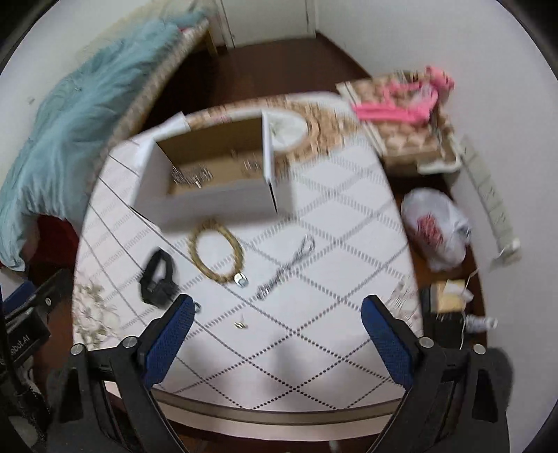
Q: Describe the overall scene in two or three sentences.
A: Two dark gripper fingers reach in over a rounded table spread with a light cloth, where several small accessories are laid out. Beyond the table are a dark brown floor, blue-green bedding on the left and some household items along the wall on the right.
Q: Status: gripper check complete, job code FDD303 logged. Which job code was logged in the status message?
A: The logged job code is FDD303.
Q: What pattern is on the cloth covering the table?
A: The cloth has a brown and tan leafy pattern along with thin lines on a white background.
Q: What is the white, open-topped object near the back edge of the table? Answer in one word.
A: Box
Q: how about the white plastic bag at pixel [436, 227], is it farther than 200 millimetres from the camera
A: yep
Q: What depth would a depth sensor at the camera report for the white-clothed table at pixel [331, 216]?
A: 262 millimetres
